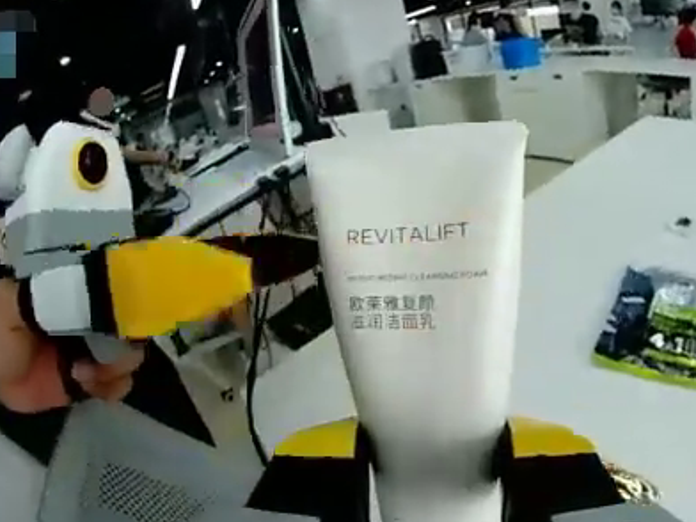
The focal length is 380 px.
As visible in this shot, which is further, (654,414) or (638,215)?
(638,215)

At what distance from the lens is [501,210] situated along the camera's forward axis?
0.267 ft

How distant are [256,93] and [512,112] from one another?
2.681m

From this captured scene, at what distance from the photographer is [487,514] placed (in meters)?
0.096

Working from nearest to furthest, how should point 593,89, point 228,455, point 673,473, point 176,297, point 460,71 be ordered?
point 176,297 < point 673,473 < point 228,455 < point 593,89 < point 460,71

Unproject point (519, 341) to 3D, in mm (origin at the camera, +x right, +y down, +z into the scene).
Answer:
(156, 77, 317)

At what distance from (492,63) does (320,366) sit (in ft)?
10.634

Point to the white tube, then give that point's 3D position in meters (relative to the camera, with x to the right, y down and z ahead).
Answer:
(425,368), at (0.018, 0.027, 0.088)

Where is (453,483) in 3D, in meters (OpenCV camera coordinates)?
(0.027, 0.066, 0.093)

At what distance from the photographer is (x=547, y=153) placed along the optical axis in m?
2.514

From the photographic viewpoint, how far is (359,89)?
13.707 feet

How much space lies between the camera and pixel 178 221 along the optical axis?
419 millimetres

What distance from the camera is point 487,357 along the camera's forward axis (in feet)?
0.282

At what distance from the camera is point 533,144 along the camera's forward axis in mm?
2578

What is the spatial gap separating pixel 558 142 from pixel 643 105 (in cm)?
127.2

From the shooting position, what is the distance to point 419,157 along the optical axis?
8.3cm

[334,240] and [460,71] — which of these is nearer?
[334,240]
